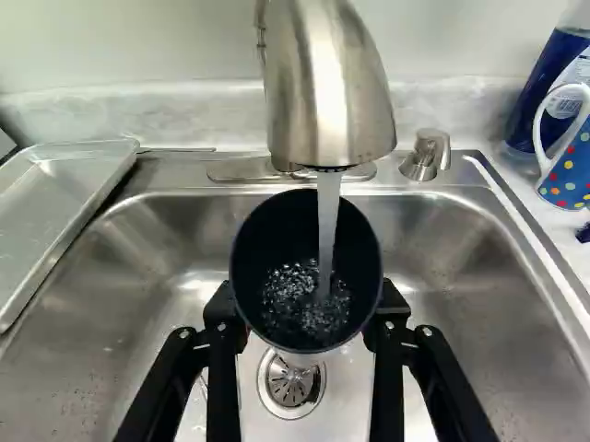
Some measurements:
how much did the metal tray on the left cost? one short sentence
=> i can't tell its price from a photo.
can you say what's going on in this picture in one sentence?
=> a black gripper is holding a dark cup under a running faucet over a stainless steel sink, with a metal tray on the left and a polka dot mug on the right.
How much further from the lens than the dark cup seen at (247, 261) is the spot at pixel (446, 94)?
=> 0.189 meters
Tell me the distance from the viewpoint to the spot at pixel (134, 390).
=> 0.328 meters
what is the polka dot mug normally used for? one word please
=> drinking
